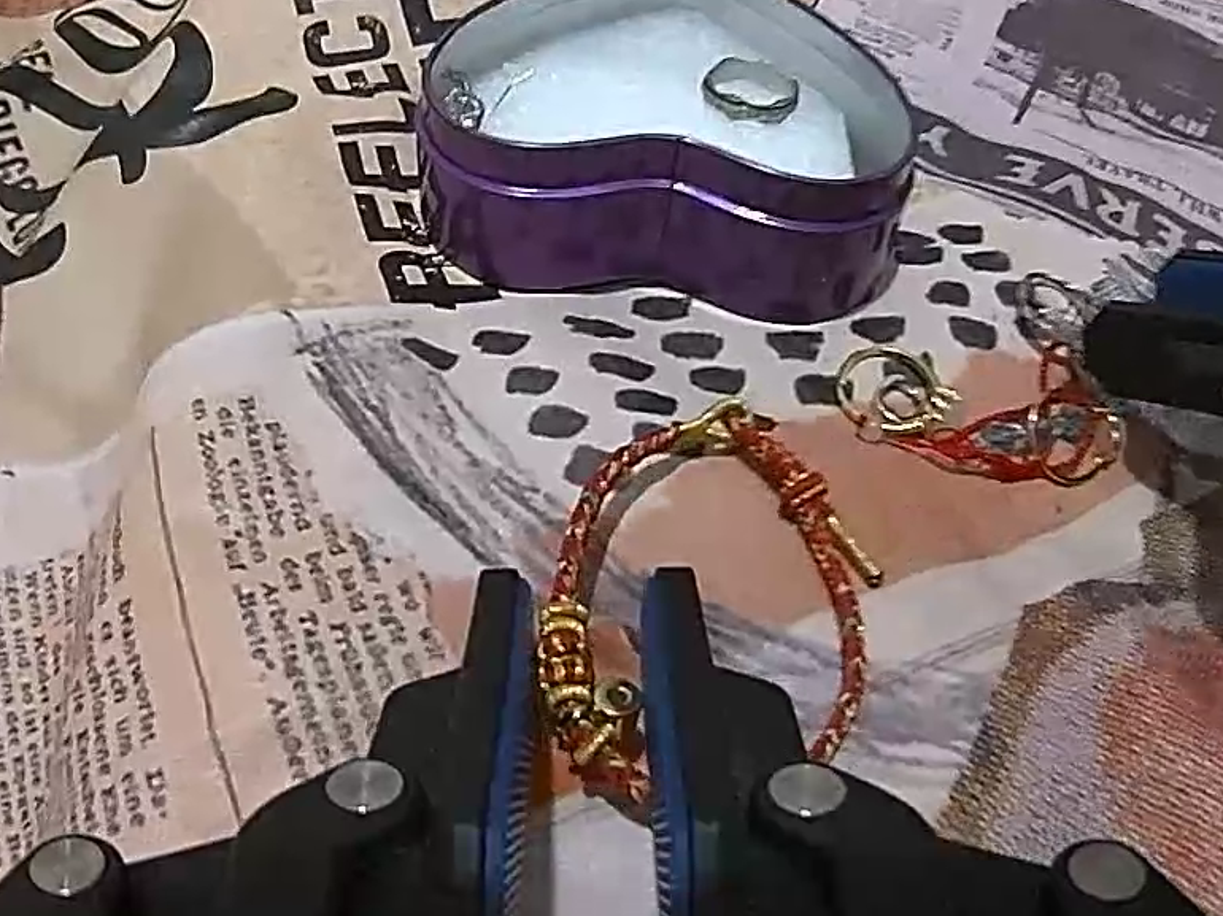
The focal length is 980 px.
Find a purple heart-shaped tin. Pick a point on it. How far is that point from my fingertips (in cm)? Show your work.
Where the fingertips would meet: at (595, 612), depth ≈ 13.1 cm
Purple heart-shaped tin: at (675, 240), depth ≈ 18.7 cm
Forward = object depth − fingertip depth = 18.7 − 13.1 = 5.6 cm
Right of the fingertips ≈ 1.5 cm
Down from the fingertips ≈ -5.7 cm
Straight-line distance = √(forward² + right² + down²) = √(5.6² + 1.5² + (-5.7)²) = 8.1 cm
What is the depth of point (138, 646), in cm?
12.8
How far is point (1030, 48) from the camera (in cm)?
27.4
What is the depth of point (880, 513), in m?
0.160
